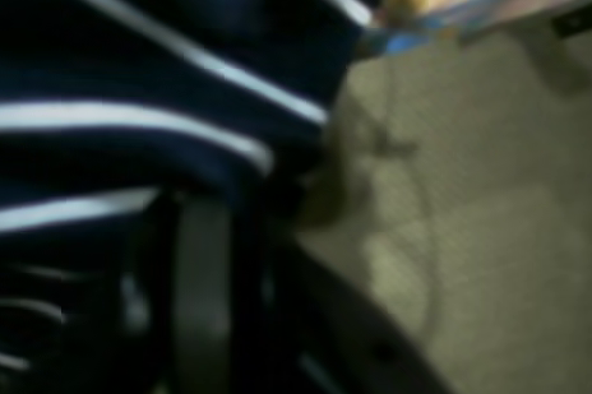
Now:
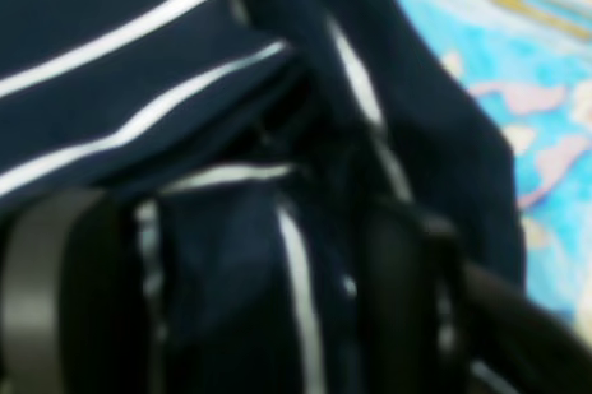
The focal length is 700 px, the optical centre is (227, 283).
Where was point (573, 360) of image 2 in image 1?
on the gripper
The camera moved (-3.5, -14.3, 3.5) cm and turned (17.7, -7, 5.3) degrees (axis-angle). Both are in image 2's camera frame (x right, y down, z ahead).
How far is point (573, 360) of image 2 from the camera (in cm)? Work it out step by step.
Match in image 1: it moves with the camera, so can't triangulate
Depth by eye ≈ 7.7 cm
